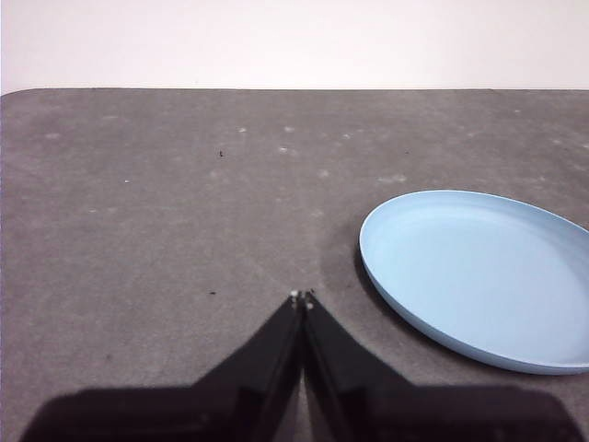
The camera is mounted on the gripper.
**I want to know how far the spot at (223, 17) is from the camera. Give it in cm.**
approx. 68.0 centimetres

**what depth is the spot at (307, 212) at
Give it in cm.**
approx. 40.1 centimetres

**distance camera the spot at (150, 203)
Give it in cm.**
approx. 40.3 centimetres

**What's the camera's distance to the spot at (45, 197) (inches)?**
approx. 15.8 inches

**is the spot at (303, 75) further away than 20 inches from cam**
yes

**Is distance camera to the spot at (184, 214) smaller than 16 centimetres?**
no

